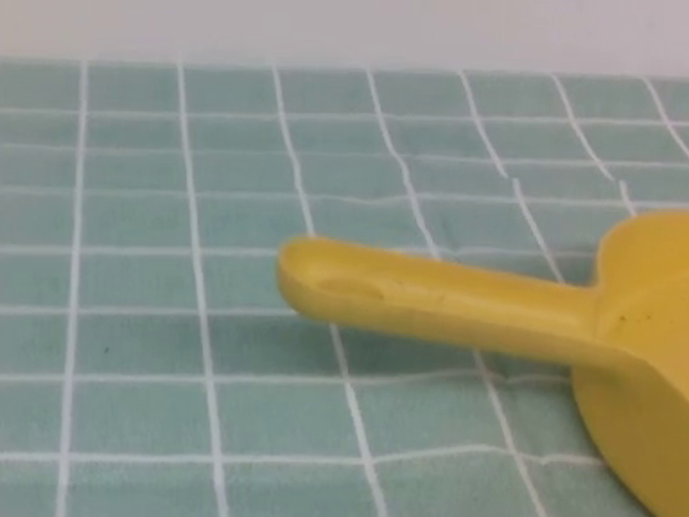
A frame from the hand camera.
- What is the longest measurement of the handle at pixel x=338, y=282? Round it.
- Probably 11 centimeters.
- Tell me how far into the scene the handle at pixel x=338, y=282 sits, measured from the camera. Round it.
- 35 centimeters or so.
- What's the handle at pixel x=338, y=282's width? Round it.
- It measures about 3 centimeters.
